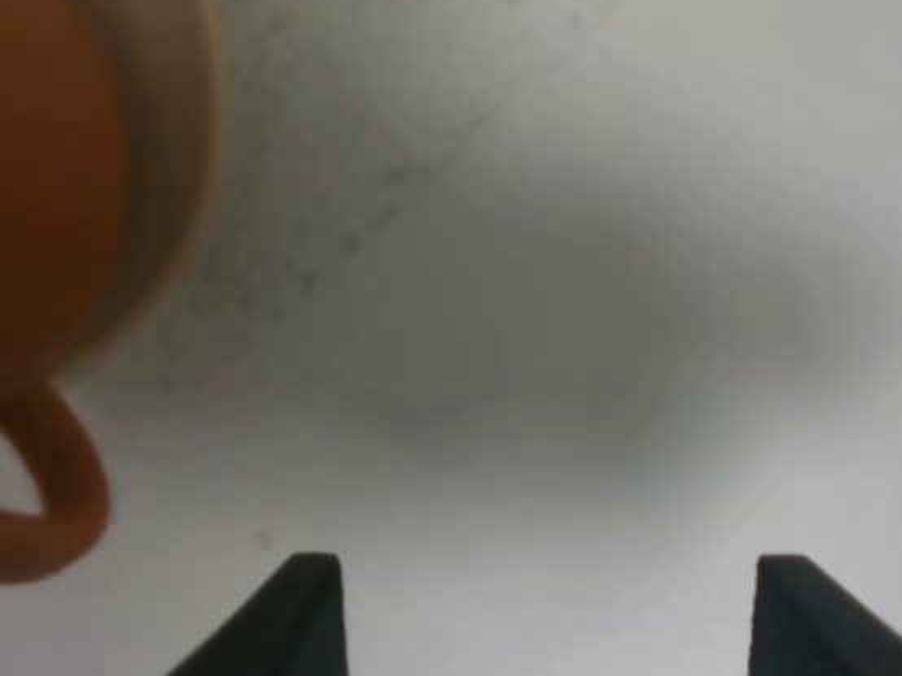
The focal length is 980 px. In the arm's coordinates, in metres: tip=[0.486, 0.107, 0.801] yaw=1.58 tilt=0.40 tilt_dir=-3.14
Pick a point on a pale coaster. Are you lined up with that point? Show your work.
Pale coaster: at (188, 179)
Going straight down, the gripper lands at: (545, 503)
Offset right in the picture ≈ -0.066 m
Offset up in the picture ≈ 0.062 m
Picture right, in the arm's axes = (cos(yaw), sin(yaw)) = (cos(1.58), sin(1.58)) = (-0.009, 1.000)
Picture up, in the arm's axes = (-sin(yaw), cos(yaw)) = (-1.000, -0.009)
Move = offset right × picture right + offset up × picture up = -0.066 × (-0.009, 1.000) + 0.062 × (-1.000, -0.009) = (-0.061, -0.067) m
New position = tip + move = (0.486, 0.107) + (-0.061, -0.067) = (0.425, 0.040) m
Distance to move = √((-0.061)² + (-0.067)²) = 0.091 m
Lined up (within 0.02 m)? 0.091 ≥ 0.02, so no
